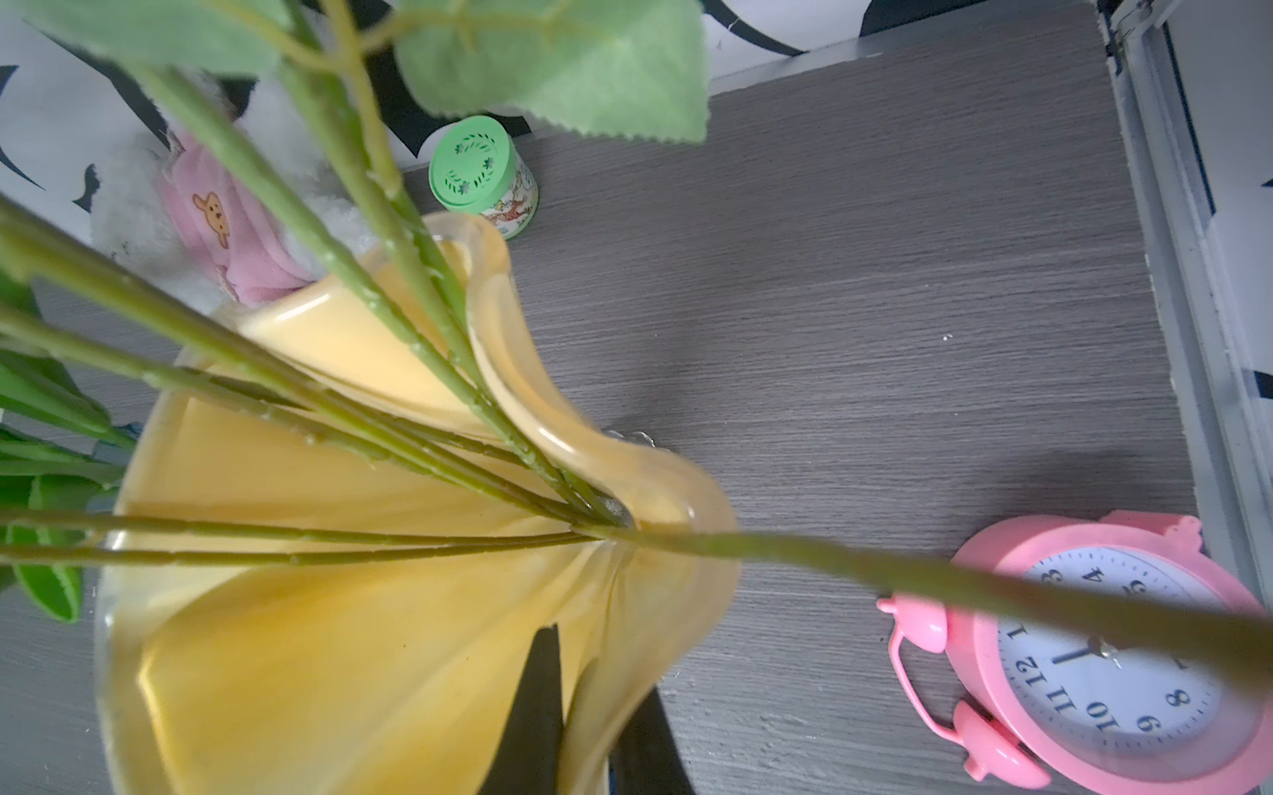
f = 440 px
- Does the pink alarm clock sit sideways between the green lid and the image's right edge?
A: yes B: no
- A
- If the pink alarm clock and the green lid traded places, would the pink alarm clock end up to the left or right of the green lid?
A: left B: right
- A
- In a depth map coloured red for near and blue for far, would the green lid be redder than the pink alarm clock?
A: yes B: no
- B
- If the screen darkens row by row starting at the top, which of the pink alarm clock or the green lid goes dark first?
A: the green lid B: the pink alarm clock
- A
